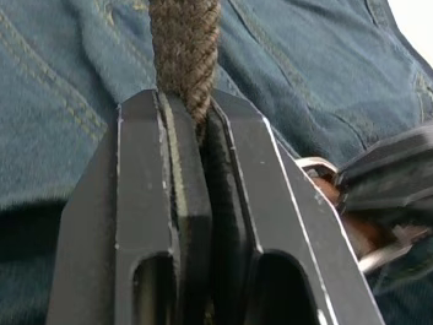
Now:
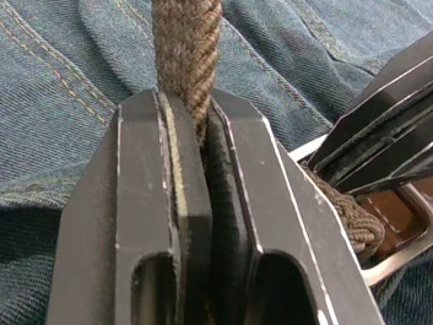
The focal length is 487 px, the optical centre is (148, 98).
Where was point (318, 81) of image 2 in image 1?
[296, 125]
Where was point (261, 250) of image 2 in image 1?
on the gripper
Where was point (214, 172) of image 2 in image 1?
on the gripper
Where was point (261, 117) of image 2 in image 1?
on the gripper
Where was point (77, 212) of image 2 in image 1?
on the gripper
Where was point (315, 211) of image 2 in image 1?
on the gripper
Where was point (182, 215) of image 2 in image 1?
on the gripper
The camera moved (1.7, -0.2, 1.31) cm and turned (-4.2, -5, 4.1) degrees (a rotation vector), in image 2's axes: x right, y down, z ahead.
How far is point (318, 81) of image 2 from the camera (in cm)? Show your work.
Same point in image 1: (296, 125)
Lens distortion: small
Corrected for the turn = (296, 125) rotated by (4.2, 5, -4.1) degrees = (344, 77)
Disparity in x = 344 - 318 = 26 px
Pixels from centre = 344 - 148 = 196 px
Depth = (focal length · move right - pixels from centre · move ahead) / disparity = (487 · 1.7 - 196 · 1.31) / 26 = (827.9 - 256.76) / 26 = 571.14 / 26 = 22.0 cm
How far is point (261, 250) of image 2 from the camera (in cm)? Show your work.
Same point in image 1: it moves with the camera, so can't triangulate
Estimated depth ≈ 5.7 cm
